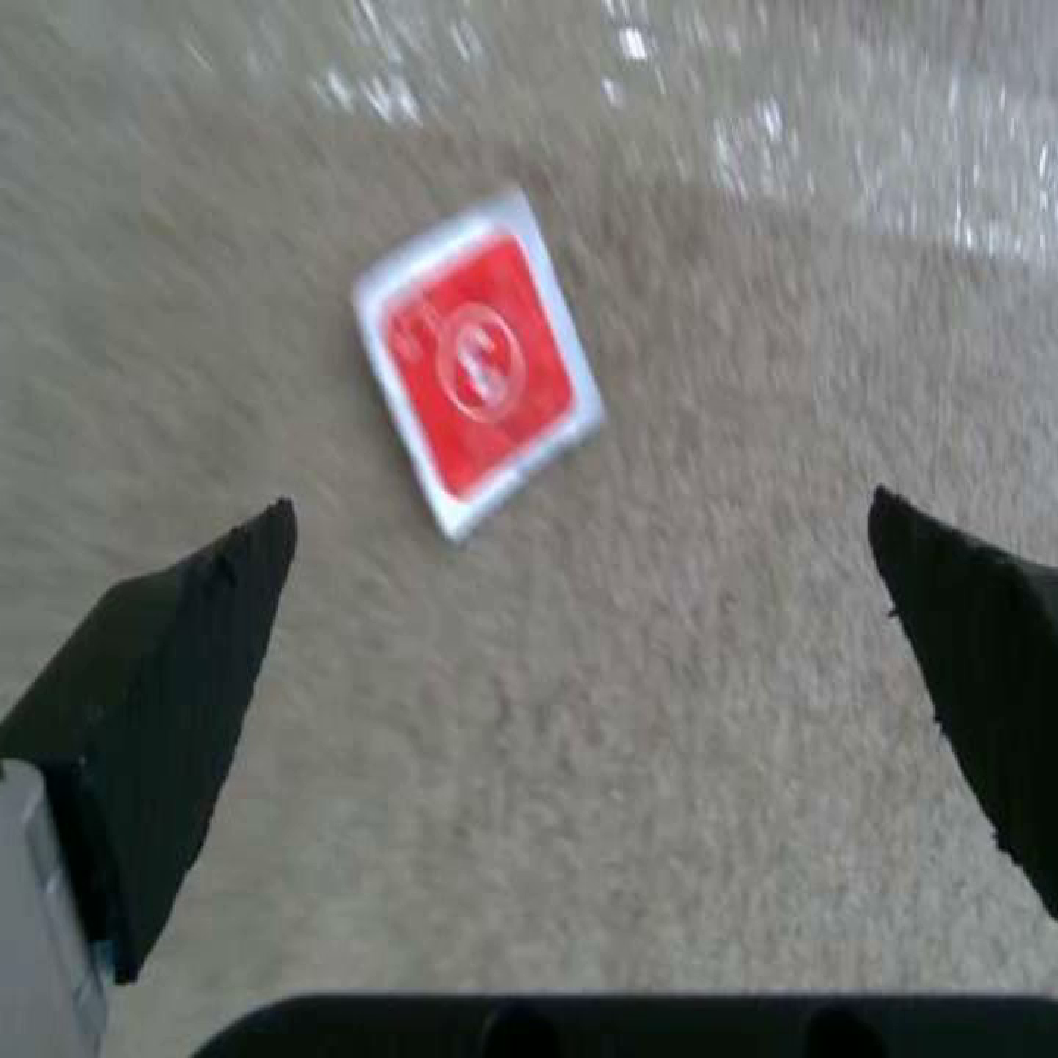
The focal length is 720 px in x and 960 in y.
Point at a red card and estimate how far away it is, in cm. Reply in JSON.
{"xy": [478, 357], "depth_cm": 20.0}
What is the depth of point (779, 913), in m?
0.250
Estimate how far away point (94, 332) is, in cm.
16.8
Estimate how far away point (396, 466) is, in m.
0.196
